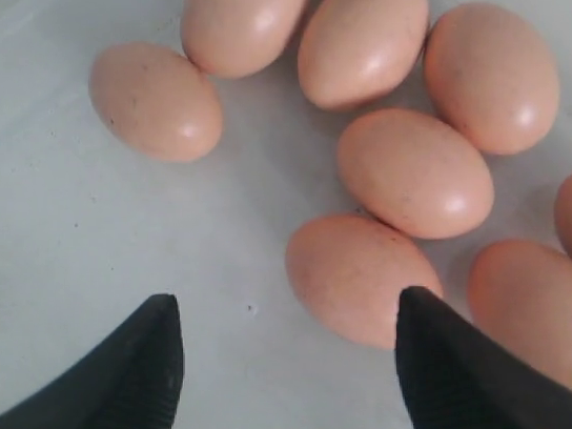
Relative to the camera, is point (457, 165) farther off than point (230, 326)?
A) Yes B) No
B)
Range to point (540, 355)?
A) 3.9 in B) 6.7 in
B)
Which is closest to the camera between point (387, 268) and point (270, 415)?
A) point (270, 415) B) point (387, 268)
B)
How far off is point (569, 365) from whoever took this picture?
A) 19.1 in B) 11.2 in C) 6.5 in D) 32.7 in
C)
